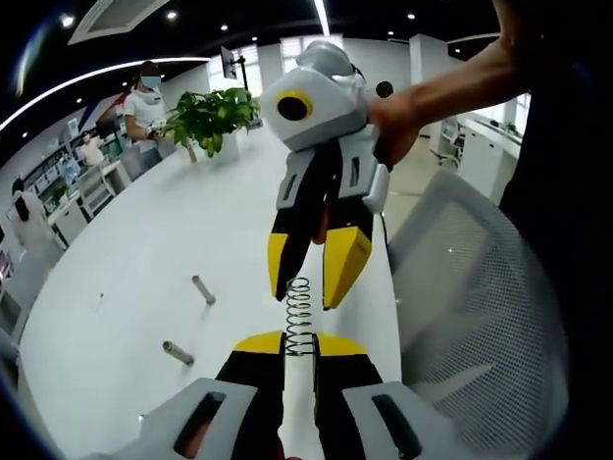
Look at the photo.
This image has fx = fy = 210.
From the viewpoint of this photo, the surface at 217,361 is 20.7 cm away.
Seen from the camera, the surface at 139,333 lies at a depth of 22.5 cm.
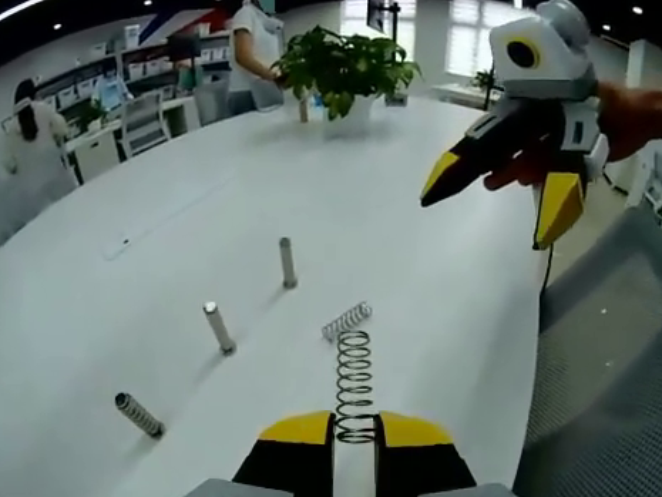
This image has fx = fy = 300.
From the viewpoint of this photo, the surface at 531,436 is 18.8 cm away.
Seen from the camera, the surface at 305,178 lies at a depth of 56.5 cm.
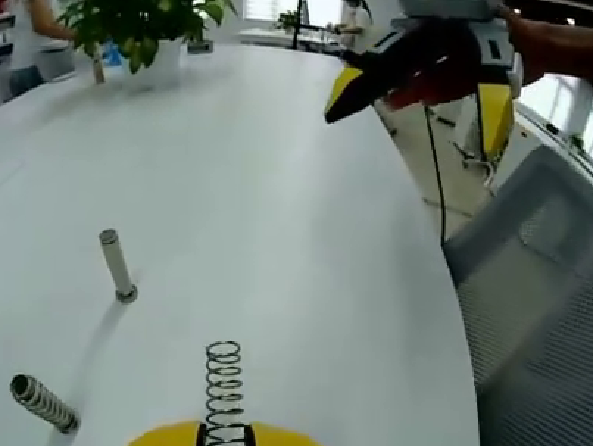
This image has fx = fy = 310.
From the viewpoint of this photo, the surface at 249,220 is 28.1 cm away.
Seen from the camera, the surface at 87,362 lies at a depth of 14.6 cm.
